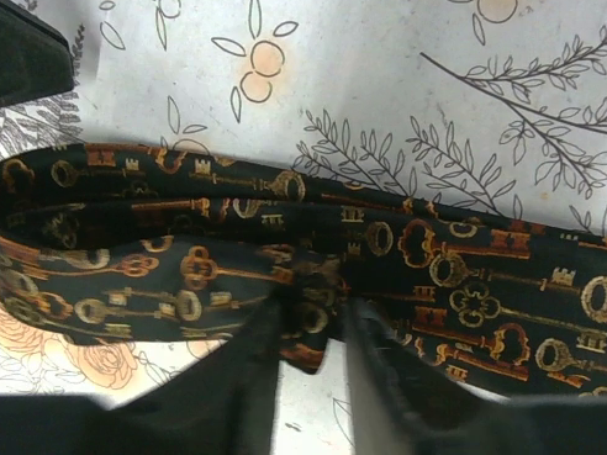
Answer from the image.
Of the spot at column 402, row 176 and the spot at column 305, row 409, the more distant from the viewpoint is the spot at column 305, row 409.
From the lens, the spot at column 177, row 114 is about 156 millimetres away.
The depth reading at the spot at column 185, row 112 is 155 millimetres.
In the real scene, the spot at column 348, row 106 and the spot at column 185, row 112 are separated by 48 millimetres, point to point.
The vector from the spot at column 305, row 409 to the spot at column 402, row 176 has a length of 81 millimetres.
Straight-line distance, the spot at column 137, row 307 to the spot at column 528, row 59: 115 millimetres.
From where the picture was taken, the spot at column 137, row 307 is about 142 millimetres away.
